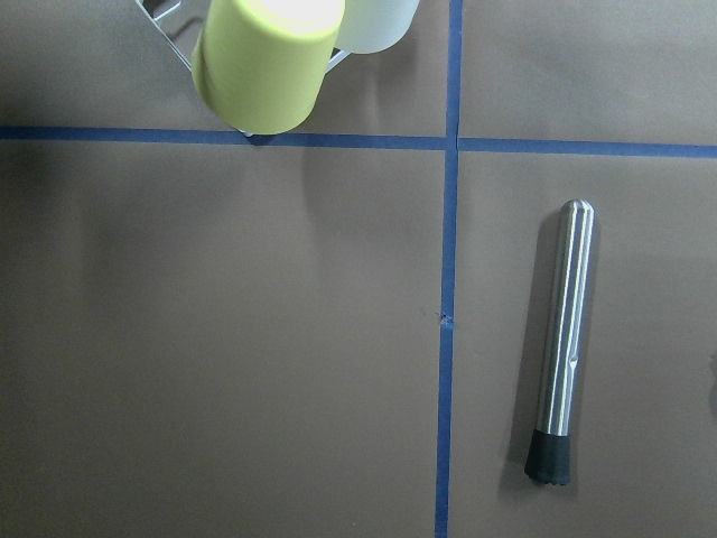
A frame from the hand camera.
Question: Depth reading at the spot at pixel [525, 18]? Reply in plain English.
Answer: It's 391 mm away.

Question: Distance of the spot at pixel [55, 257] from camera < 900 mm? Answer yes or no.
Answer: yes

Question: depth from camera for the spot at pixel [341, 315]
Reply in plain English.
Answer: Maybe 393 mm.

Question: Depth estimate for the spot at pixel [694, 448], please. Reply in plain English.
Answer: The spot at pixel [694, 448] sits about 401 mm away.

